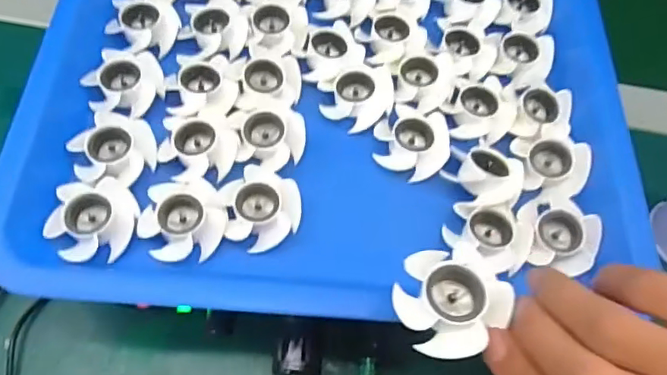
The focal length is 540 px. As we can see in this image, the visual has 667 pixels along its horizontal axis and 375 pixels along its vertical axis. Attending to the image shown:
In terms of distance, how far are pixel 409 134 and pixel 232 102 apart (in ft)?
0.346

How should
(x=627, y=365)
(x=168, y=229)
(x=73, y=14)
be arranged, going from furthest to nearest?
(x=73, y=14) > (x=168, y=229) > (x=627, y=365)

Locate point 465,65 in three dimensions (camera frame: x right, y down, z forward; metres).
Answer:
(0.082, -0.076, 0.335)

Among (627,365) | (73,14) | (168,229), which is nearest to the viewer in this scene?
(627,365)

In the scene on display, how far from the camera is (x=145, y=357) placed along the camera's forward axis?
32.3 centimetres

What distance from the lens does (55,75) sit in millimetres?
297

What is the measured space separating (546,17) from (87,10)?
0.974ft

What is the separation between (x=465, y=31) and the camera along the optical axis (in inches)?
13.60

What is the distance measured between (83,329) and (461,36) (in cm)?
29.7

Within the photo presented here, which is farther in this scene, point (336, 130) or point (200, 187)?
point (336, 130)

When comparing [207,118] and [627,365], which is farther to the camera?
[207,118]

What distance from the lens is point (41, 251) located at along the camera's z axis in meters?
0.263

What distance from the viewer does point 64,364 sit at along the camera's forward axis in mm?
318

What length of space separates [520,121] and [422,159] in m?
0.066

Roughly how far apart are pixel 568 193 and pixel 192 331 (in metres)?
0.232

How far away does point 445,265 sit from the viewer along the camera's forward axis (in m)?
0.216

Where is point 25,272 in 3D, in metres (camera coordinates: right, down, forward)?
(-0.144, 0.039, 0.251)

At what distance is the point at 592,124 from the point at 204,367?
0.886 ft

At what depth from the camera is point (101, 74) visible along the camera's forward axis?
0.306m

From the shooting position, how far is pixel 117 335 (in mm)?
325

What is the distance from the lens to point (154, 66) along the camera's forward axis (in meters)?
0.314

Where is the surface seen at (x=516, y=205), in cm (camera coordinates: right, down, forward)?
(10.1, 0.9, 30.2)

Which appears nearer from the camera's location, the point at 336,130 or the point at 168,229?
the point at 168,229
